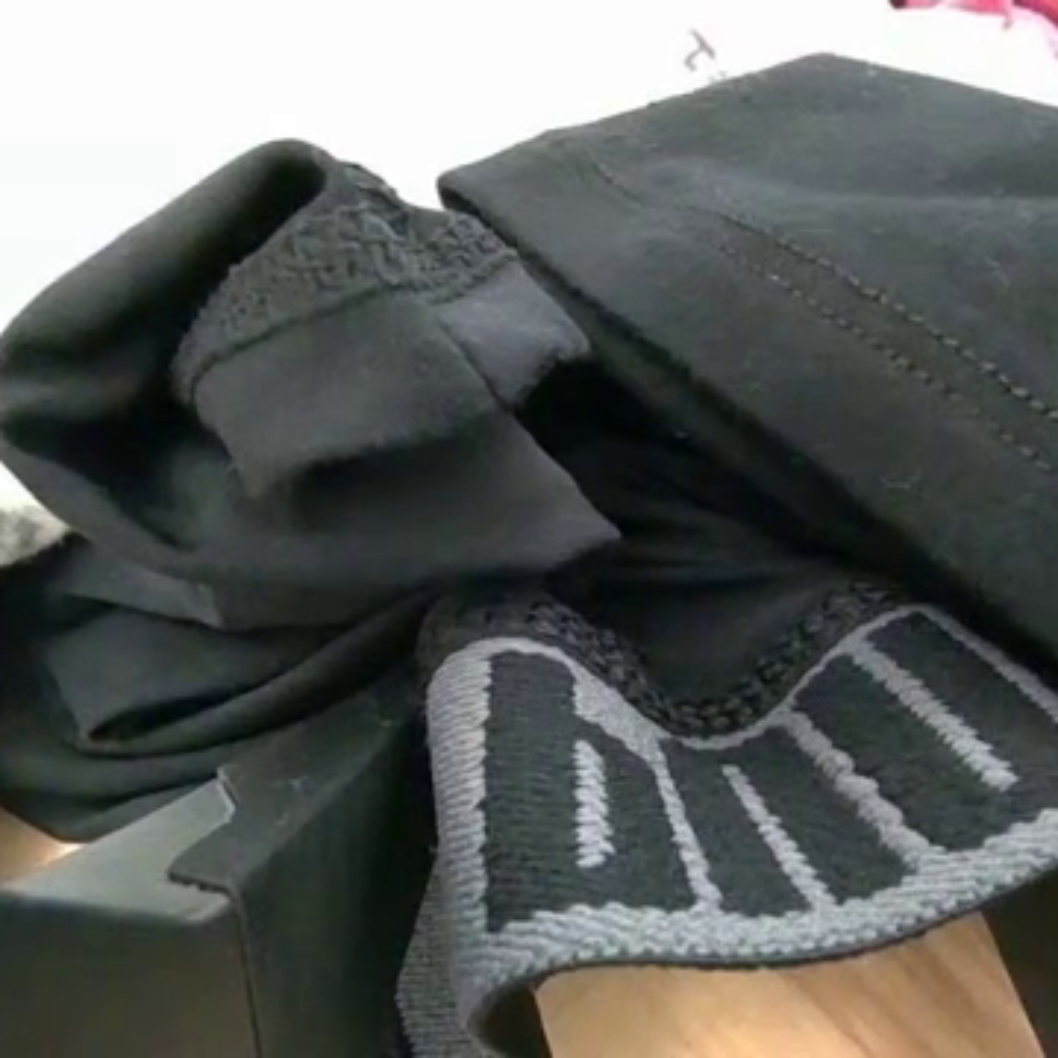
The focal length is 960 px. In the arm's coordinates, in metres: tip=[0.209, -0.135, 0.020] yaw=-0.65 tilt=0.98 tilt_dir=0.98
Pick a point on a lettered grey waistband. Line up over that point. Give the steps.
Lettered grey waistband: at (836, 794)
Going straight down, the gripper lands at: (696, 704)
Offset right in the image ≈ 0.010 m
Offset up in the image ≈ -0.021 m
Image right, in the arm's axes = (cos(yaw), sin(yaw)) = (cos(-0.65), sin(-0.65)) = (0.796, -0.605)
Image up, in the arm's axes = (-sin(yaw), cos(yaw)) = (0.605, 0.796)
Move = offset right * image right + offset up * image up = 0.010 * (0.796, -0.605) + (-0.021) * (0.605, 0.796) = (-0.005, -0.023) m
New position = tip + move = (0.209, -0.135) + (-0.005, -0.023) = (0.204, -0.158) m
Distance to move = sqrt((-0.005)^2 + (-0.023)^2) = 0.024 m
Lined up already (within 0.02 m)? 0.024 >= 0.02, so no
